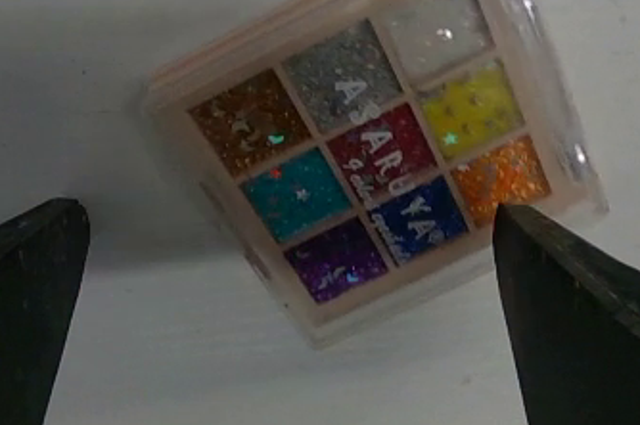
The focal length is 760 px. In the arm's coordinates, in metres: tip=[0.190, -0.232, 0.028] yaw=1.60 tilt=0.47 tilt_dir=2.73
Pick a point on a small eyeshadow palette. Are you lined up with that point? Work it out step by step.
Small eyeshadow palette: at (359, 129)
Going straight down, the gripper lands at: (282, 207)
Error right in the picture ≈ 0.016 m
Error up in the picture ≈ 0.016 m
Picture right, in the arm's axes = (cos(yaw), sin(yaw)) = (cos(1.60), sin(1.60)) = (-0.029, 1.000)
Picture up, in the arm's axes = (-sin(yaw), cos(yaw)) = (-1.000, -0.029)
Move = error right · picture right + error up · picture up = 0.016 · (-0.029, 1.000) + 0.016 · (-1.000, -0.029) = (-0.016, 0.016) m
Target = tip + move = (0.190, -0.232) + (-0.016, 0.016) = (0.174, -0.216) m
Length of the move = √((-0.016)² + 0.016²) = 0.023 m
Lined up (within 0.02 m)? 0.023 ≥ 0.02, so no
